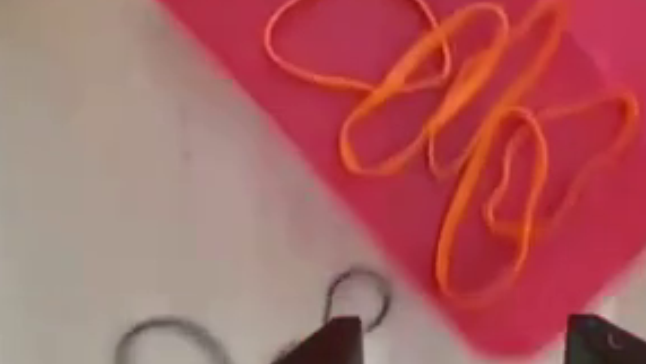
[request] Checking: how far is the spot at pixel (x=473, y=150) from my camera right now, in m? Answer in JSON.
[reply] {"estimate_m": 0.283}
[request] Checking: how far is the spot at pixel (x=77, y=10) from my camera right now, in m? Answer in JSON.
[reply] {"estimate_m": 0.283}
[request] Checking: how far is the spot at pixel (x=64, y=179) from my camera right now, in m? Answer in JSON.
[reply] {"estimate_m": 0.281}
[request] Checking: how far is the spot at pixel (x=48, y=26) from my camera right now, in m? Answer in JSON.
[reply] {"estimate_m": 0.282}
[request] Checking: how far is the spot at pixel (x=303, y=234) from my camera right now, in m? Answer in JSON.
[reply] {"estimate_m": 0.283}
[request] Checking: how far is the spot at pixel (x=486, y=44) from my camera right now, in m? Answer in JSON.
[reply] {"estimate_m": 0.285}
